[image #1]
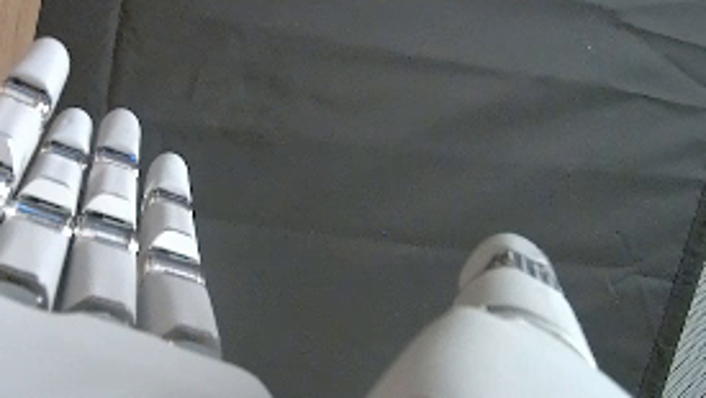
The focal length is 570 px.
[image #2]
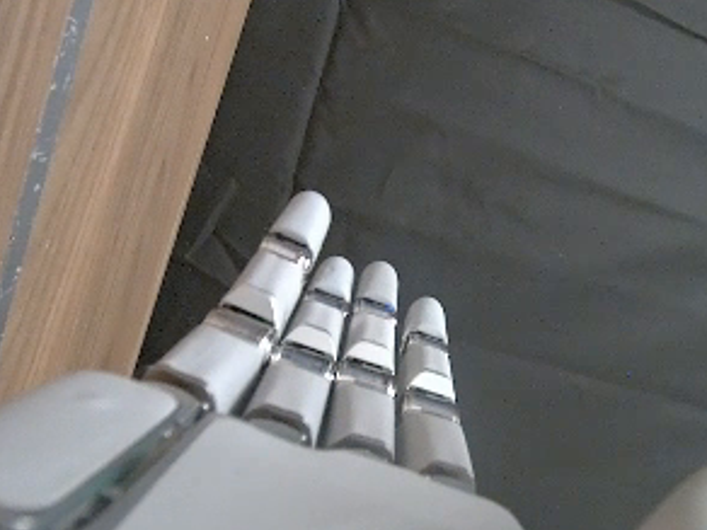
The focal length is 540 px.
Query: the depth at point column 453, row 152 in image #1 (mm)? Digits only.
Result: 743
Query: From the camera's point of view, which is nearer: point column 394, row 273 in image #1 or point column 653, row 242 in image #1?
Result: point column 394, row 273 in image #1
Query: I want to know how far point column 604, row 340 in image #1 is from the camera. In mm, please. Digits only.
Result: 877
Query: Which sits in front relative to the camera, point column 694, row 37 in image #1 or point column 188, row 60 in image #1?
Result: point column 188, row 60 in image #1
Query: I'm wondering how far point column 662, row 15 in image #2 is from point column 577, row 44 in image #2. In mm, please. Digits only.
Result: 99
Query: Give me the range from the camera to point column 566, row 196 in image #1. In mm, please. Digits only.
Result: 812
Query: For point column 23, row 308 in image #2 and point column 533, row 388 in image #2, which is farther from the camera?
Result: point column 533, row 388 in image #2
